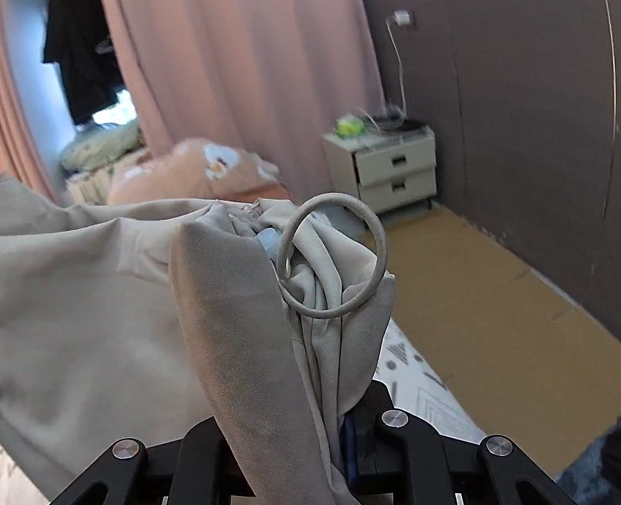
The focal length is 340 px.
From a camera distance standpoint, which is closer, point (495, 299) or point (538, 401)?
point (538, 401)

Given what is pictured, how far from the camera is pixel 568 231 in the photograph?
35.50 inches

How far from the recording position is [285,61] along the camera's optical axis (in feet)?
4.98

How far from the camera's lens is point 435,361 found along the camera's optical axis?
3.092 feet

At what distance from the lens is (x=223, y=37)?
55.32 inches

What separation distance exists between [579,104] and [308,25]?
1.31 metres

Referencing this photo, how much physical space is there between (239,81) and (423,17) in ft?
3.02

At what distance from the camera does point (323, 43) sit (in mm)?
1527

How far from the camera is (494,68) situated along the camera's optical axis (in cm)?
95.4

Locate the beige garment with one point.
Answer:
[91,306]

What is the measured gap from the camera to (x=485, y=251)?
50.89 inches

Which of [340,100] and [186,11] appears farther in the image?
[340,100]

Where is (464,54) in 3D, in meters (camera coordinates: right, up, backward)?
(0.588, 0.764, -1.062)

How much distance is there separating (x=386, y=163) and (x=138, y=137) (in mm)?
1413

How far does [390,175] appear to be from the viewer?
1477 mm

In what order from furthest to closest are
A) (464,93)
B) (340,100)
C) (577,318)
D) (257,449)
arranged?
(340,100), (464,93), (577,318), (257,449)

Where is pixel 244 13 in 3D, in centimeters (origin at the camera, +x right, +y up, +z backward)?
(-31.3, 115.9, -134.9)

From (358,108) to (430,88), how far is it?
46.9 cm
